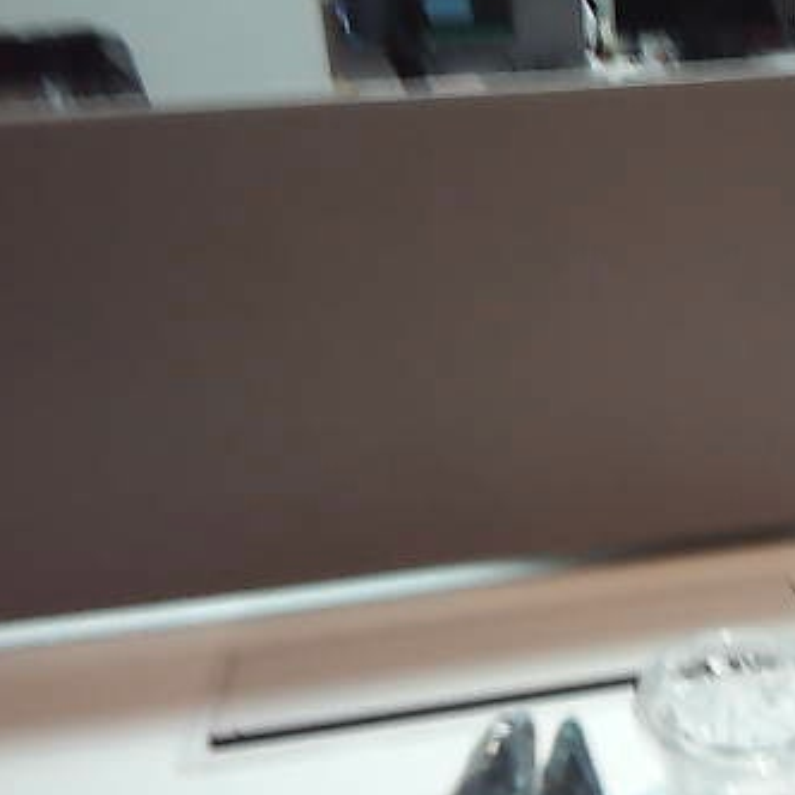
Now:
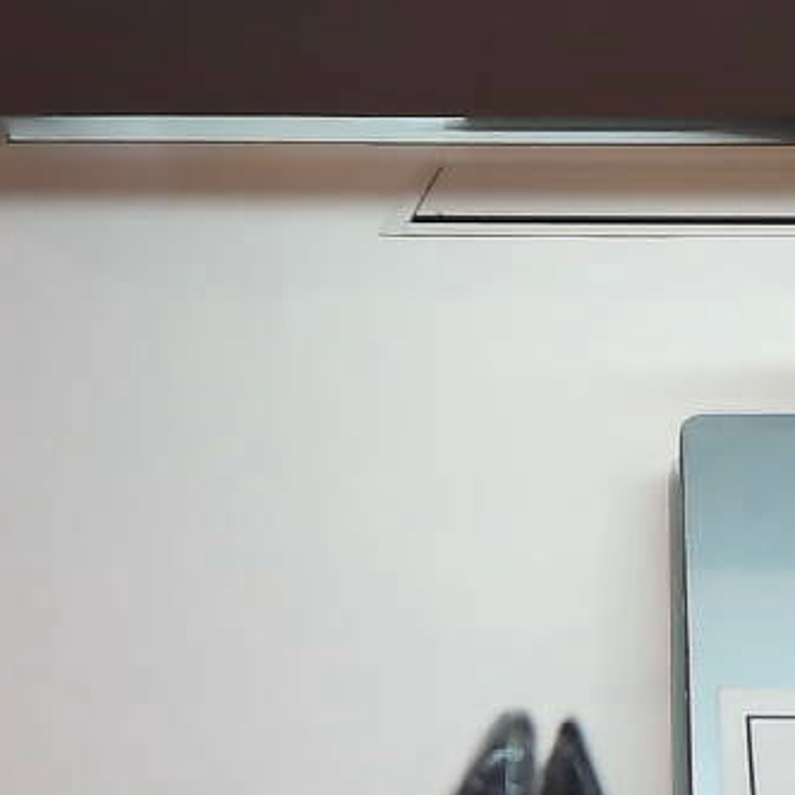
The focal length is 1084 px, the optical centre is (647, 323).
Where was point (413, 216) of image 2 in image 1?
[210, 739]
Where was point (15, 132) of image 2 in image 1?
out of view
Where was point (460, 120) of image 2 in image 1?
[254, 597]
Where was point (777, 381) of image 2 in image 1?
out of view
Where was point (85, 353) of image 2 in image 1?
out of view
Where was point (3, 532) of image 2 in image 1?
out of view
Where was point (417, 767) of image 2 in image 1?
out of view
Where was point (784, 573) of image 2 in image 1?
out of view
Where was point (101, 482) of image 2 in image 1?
out of view
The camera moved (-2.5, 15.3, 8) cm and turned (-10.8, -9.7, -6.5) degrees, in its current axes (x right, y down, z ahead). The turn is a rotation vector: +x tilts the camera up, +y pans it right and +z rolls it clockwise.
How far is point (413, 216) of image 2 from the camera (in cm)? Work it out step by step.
Same point in image 1: (210, 739)
Lens distortion: small
Without the rotation = (210, 739) rotated by (10.8, 9.7, 6.5) degrees = (398, 467)
Shift in y = 467 − 216 = 251 px
Pixels from centre = 467 − 323 = 144 px
Depth = (focal length × move down − pixels from centre × move ahead) / shift = (1084 × 15.3 − 144 × 8) / 251 = (16585.2 − 1152) / 251 = 15433.2 / 251 = 61.5 cm
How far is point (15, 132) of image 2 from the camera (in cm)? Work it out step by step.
Same point in image 1: out of view, so can't triangulate
Estimated depth ≈ 74.3 cm
